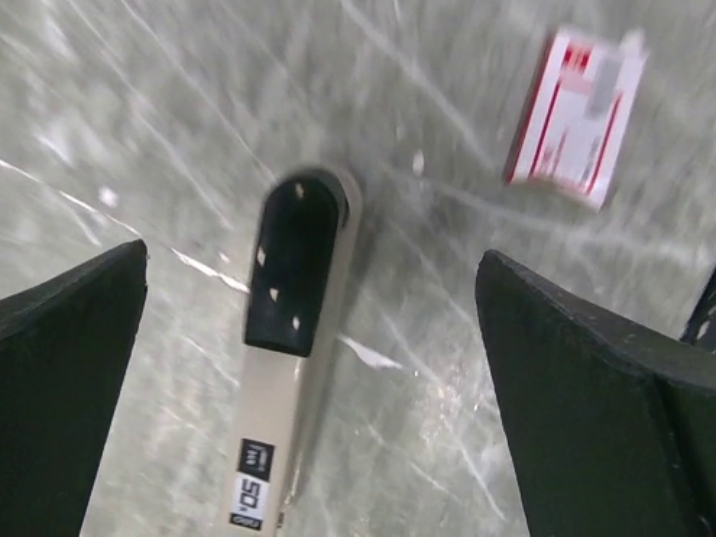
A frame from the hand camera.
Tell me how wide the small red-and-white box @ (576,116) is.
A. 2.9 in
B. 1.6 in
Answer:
B
